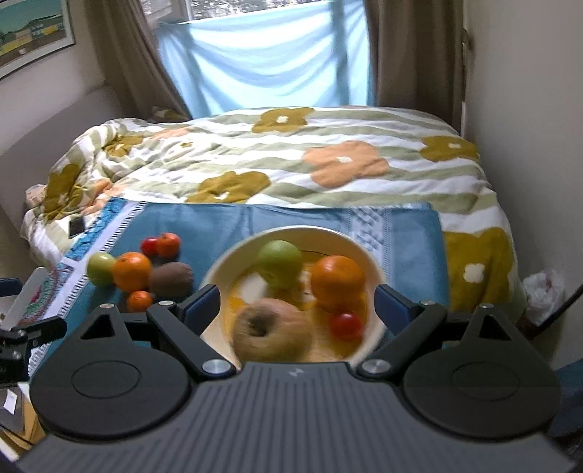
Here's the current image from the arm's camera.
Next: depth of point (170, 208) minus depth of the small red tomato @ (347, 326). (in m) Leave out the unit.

0.228

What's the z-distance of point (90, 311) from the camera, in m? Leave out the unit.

0.311

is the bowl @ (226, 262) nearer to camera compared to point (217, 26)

yep

